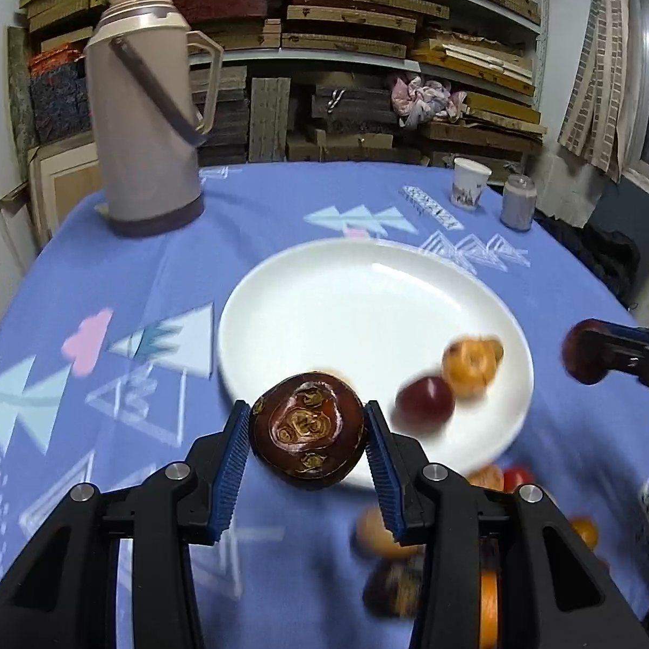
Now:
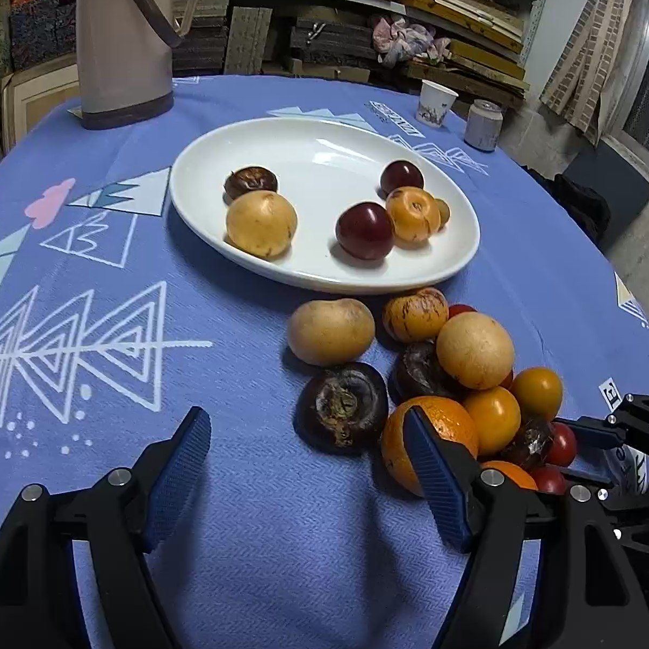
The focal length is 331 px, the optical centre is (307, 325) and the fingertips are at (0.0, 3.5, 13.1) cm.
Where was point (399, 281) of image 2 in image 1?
[462, 463]
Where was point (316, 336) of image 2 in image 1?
[385, 540]
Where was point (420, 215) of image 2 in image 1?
[478, 372]
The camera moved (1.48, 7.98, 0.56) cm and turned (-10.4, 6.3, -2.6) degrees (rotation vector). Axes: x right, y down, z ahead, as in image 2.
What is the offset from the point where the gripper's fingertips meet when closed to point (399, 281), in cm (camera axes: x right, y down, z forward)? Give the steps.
In image 1: (462, 463)
Lens distortion: too large to triangulate
Depth ≈ 18.0 cm
Right of the camera ≈ 5.2 cm
Down from the camera ≈ -2.5 cm
From the fingertips = (right, down, depth) - fingertips = (5.2, -2.5, 18.0) - (0.0, 3.5, 13.1) = (5.2, -6.0, 4.9) cm
Between the fingers? no
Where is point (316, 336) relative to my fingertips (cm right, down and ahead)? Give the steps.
In image 1: (385, 540)
Lens distortion: too large to triangulate
Depth ≈ 15.5 cm
Right of the camera = (x - centre x) · depth / focal length = (316 - 307) · 15.5 / 331 = 0.4 cm
Down from the camera = (y - centre y) · depth / focal length = (336 - 325) · 15.5 / 331 = 0.5 cm
From the fingertips = (right, down, depth) - fingertips = (0.4, 0.5, 15.5) - (0.0, 3.5, 13.1) = (0.4, -3.0, 2.4) cm
Between the fingers? no
